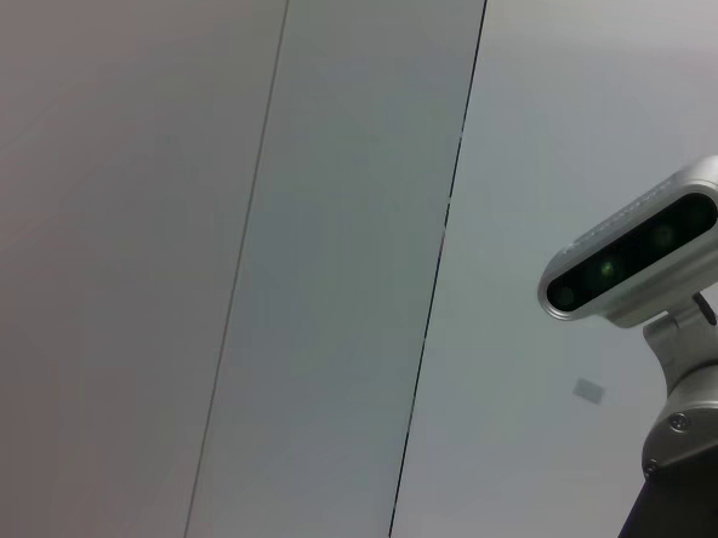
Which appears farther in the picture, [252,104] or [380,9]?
[380,9]

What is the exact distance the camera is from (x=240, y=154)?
0.52m

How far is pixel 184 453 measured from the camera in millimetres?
512

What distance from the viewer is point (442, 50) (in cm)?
80.1

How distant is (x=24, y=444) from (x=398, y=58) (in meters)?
0.48

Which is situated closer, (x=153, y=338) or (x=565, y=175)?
(x=153, y=338)

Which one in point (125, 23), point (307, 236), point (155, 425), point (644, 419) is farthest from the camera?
point (644, 419)

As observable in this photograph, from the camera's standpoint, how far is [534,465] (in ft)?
2.70

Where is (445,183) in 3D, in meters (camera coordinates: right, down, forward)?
(0.102, -0.101, 0.868)

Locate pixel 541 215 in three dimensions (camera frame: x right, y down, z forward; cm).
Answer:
(20.8, -6.2, 84.5)

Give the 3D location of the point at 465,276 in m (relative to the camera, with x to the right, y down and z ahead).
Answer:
(0.126, 0.009, 0.875)

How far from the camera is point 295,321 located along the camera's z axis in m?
0.61

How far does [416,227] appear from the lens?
812 millimetres

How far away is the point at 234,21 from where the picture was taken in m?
0.49

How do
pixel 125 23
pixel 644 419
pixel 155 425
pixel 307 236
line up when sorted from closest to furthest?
pixel 125 23, pixel 155 425, pixel 307 236, pixel 644 419

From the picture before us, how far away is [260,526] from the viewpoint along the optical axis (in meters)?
0.61

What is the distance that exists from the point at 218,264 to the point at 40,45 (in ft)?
0.62

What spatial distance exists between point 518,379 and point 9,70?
2.080 ft

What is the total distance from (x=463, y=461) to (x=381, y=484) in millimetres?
101

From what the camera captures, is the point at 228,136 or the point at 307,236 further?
the point at 307,236

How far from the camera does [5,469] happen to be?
38.5 cm

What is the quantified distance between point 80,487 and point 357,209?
0.35m

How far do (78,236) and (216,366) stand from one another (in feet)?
0.53
